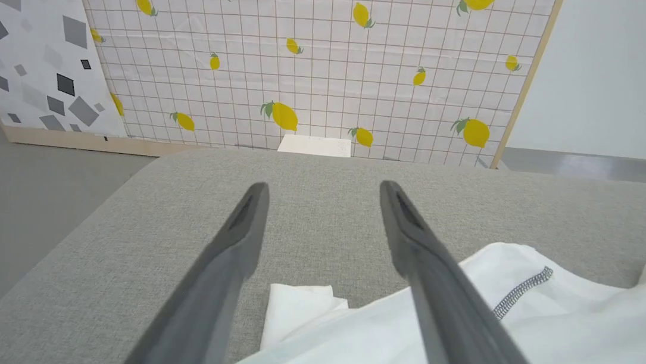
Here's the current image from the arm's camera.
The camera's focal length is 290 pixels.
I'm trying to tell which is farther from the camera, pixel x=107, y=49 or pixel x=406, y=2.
Pixel x=107, y=49
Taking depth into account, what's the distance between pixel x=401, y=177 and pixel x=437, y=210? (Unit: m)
Around 0.077 meters
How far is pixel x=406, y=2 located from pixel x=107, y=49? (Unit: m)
Around 0.874 meters
